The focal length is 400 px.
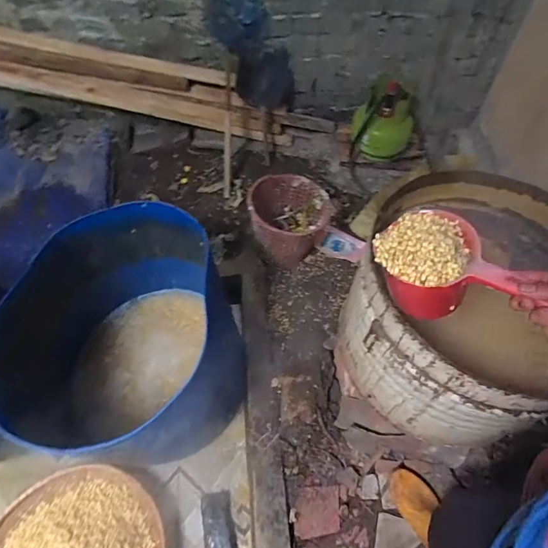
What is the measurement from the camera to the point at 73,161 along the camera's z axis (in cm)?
183.9

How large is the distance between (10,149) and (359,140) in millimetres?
1638

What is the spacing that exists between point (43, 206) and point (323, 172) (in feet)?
3.857

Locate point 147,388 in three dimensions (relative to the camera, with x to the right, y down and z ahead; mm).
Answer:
(-405, 367, 1303)

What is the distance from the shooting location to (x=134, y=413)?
1.249m

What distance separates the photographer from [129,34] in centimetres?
152.4

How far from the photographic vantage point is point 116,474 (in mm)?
1319

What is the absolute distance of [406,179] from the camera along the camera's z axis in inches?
68.46

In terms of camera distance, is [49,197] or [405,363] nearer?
[405,363]

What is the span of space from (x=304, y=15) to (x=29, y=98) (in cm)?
121.3

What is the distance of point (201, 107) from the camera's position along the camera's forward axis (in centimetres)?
172.0

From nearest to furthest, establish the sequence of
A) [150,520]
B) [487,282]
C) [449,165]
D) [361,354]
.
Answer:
[487,282] < [361,354] < [150,520] < [449,165]

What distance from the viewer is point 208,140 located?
1.841m

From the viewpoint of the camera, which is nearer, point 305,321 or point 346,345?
point 346,345

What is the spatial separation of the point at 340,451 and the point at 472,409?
1.769 ft

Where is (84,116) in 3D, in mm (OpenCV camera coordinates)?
(-872, -725, 1809)

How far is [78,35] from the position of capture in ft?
5.005

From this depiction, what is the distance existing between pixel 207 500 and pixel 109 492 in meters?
0.306

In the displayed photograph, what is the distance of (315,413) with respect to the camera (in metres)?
1.249

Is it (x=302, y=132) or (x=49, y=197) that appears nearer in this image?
(x=49, y=197)

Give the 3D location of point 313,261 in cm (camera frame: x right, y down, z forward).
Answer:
(16.0, -5.0, 157.2)

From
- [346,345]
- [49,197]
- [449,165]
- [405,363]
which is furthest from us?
[449,165]

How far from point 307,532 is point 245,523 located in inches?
8.61
